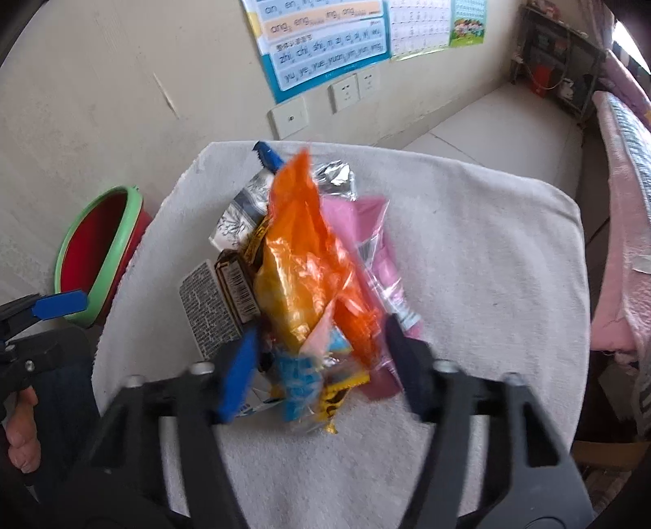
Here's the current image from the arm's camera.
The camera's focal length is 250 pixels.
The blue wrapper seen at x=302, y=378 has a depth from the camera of 98 millimeters.
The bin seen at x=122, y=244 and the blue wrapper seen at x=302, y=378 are 287 millimeters apart.
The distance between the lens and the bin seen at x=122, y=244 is 237 millimeters.
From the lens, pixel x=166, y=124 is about 346 millimeters away.
